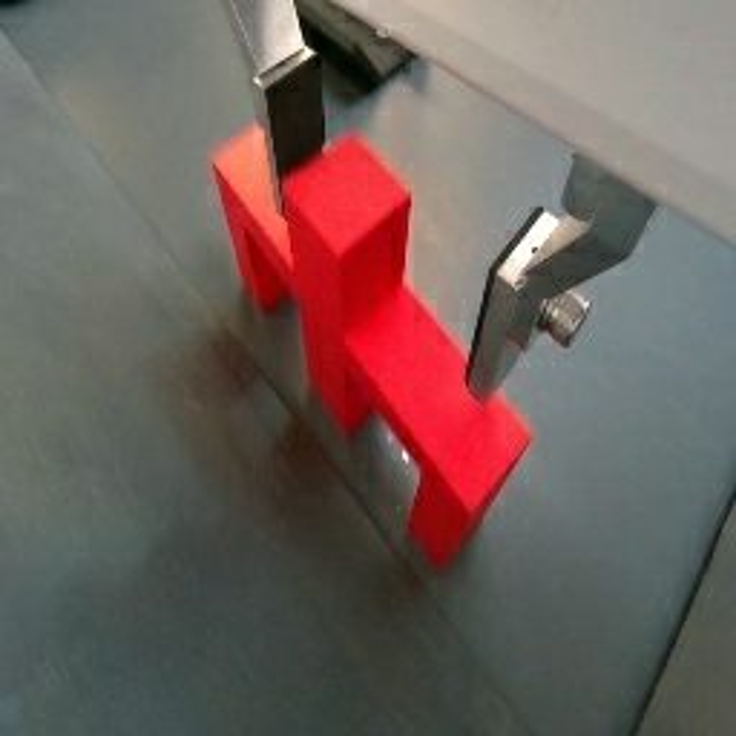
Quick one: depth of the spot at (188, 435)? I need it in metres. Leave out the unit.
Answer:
0.166
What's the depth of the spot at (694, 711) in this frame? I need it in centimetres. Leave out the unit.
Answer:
16.0
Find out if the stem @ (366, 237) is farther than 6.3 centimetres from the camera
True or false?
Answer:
true
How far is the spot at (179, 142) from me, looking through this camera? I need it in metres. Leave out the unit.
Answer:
0.304
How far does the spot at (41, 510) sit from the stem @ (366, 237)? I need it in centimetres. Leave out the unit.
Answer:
10.7
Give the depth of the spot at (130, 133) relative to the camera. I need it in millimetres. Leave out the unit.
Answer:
307
